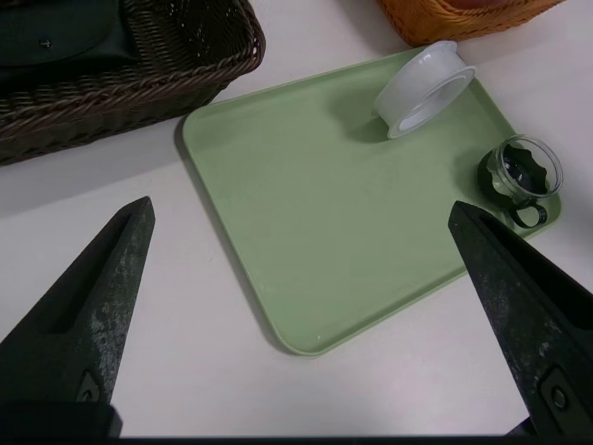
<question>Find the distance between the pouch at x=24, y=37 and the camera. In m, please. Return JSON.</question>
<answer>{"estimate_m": 0.337}</answer>
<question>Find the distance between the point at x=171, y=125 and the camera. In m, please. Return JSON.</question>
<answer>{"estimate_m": 0.406}</answer>
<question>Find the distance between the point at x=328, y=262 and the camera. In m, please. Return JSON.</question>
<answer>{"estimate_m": 0.389}</answer>
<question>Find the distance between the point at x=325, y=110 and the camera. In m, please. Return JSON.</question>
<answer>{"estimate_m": 0.457}</answer>
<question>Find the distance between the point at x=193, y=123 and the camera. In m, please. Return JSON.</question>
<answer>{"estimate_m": 0.406}</answer>
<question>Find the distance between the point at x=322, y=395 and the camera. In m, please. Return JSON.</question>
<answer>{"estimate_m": 0.344}</answer>
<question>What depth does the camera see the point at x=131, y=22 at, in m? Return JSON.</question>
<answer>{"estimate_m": 0.420}</answer>
